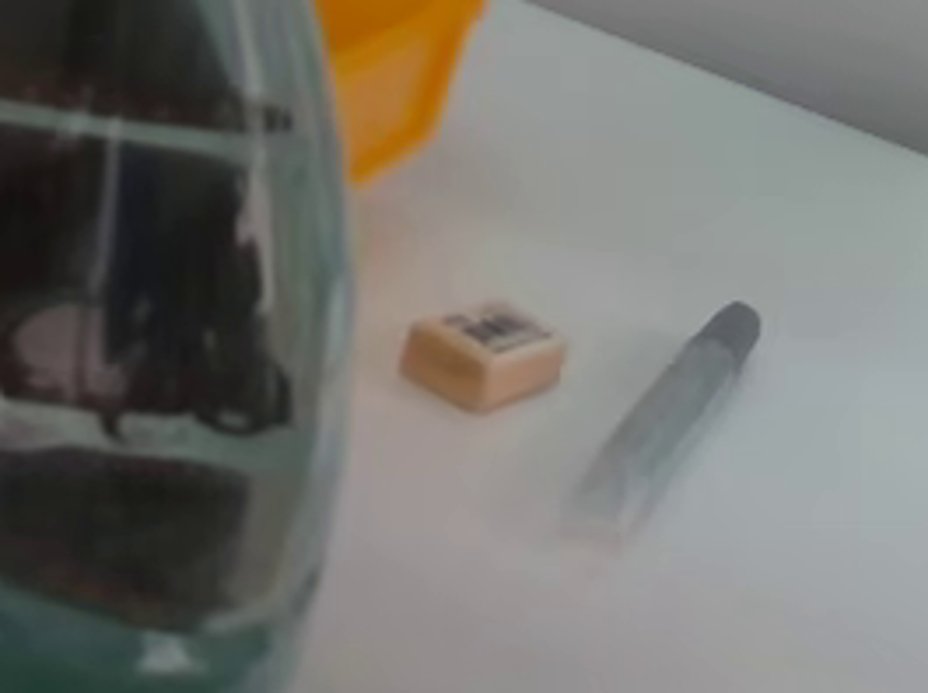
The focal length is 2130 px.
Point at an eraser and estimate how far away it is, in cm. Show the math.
Position in the image: (485, 355)
Edges: (409, 379), (558, 336)
Size in the image = √((558 - 409)² + (379 - 336)²) = 155 px
Actual size ≈ 3.4 cm
Distance from the camera = focal length · actual size / size in the image = 2130 · 3.4 / 155 = 46.7 cm
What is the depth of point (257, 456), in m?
0.14
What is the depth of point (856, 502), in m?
0.47
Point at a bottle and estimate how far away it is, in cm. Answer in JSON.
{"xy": [8, 239], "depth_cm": 13.2}
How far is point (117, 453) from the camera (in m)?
0.14
